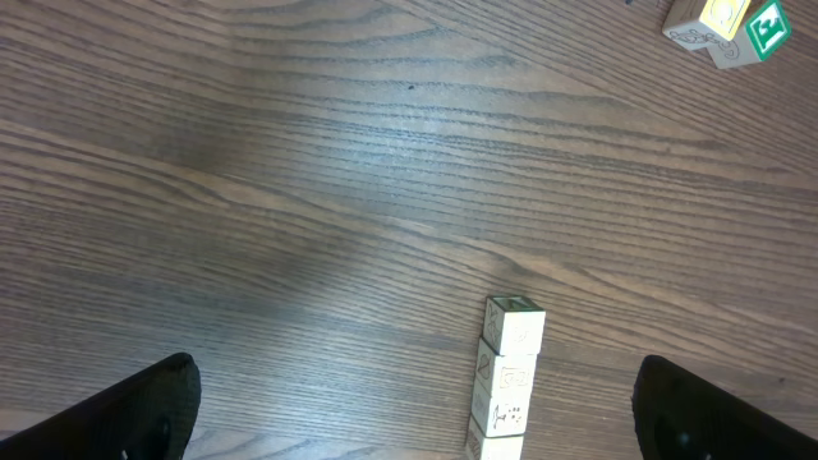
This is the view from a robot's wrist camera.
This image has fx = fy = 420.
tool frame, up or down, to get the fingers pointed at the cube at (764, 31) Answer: up
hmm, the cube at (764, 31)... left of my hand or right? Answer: right
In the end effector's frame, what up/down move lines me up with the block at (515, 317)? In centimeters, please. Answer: down by 9.6
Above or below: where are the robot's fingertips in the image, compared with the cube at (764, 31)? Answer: below
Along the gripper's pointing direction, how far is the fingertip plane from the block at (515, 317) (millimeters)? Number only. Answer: 145
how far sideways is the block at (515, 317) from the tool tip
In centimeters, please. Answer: right by 6.8
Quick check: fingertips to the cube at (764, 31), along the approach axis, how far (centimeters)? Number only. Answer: 22.7
